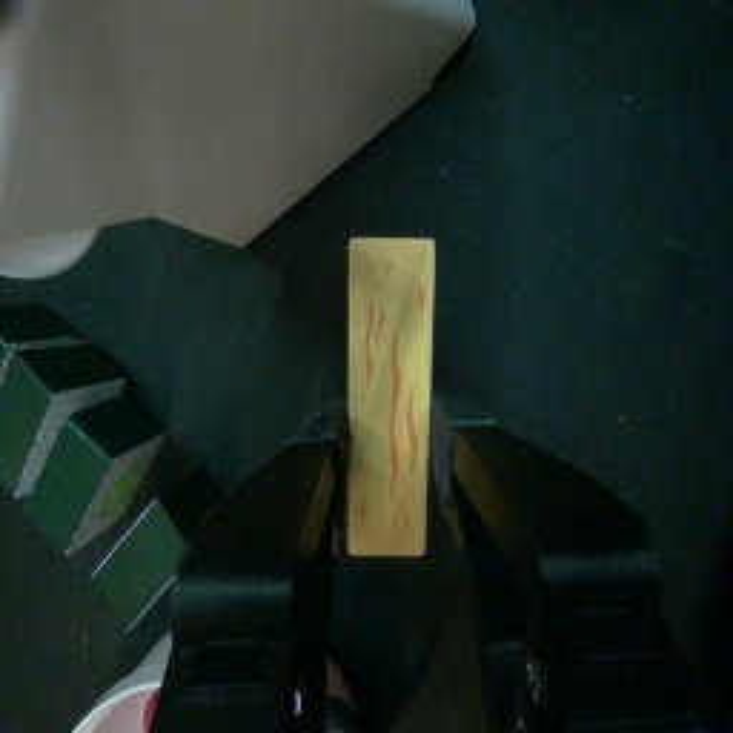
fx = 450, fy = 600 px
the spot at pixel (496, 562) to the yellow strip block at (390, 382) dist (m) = 0.045
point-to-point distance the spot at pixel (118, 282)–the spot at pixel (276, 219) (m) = 0.081
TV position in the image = Not in frame.
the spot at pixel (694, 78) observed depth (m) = 0.172
